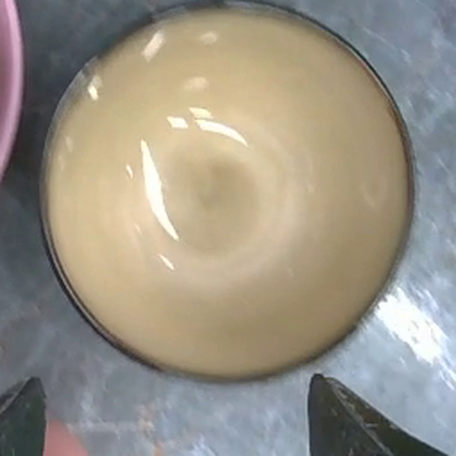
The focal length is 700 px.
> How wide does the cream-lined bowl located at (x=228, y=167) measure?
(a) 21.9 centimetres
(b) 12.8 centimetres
b
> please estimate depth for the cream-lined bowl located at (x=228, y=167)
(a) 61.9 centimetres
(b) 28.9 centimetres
b
